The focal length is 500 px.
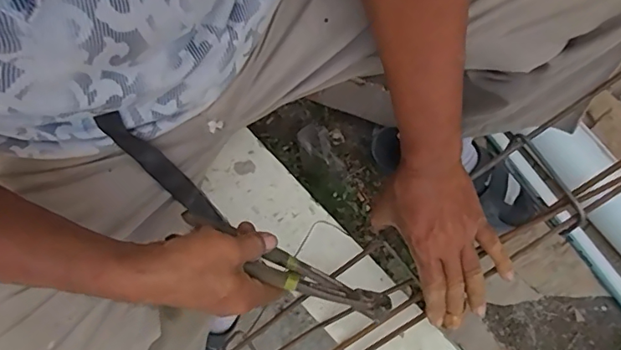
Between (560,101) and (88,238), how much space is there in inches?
20.92

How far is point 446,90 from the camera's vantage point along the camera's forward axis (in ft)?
1.375

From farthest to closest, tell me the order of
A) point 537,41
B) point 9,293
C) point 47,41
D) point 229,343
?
1. point 229,343
2. point 9,293
3. point 537,41
4. point 47,41

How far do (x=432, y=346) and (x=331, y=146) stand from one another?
41.7cm

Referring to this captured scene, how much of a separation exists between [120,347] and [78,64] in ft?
1.171

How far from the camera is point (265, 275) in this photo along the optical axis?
457 millimetres

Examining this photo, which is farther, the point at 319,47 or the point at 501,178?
the point at 501,178

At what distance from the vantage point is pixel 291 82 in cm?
50.1

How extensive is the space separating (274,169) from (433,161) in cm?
21.8

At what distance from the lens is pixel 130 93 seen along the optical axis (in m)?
0.369

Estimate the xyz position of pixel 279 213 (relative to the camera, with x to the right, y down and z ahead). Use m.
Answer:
(-0.036, 0.045, 0.594)

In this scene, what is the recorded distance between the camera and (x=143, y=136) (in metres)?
0.451

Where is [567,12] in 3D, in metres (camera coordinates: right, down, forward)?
(0.214, -0.136, 0.417)

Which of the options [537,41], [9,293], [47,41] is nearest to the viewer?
[47,41]

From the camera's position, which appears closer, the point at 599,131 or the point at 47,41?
the point at 47,41

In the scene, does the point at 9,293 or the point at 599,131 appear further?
the point at 599,131

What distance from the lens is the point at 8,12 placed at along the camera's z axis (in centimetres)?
26.4

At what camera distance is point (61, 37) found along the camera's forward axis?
29.2 cm

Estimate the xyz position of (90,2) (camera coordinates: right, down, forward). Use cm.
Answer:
(-13.2, -10.4, 30.0)

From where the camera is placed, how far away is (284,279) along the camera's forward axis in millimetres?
464

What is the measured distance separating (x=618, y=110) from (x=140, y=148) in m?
0.760

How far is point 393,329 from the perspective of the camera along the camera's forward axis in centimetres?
56.4

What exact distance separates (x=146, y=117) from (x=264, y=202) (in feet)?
0.692
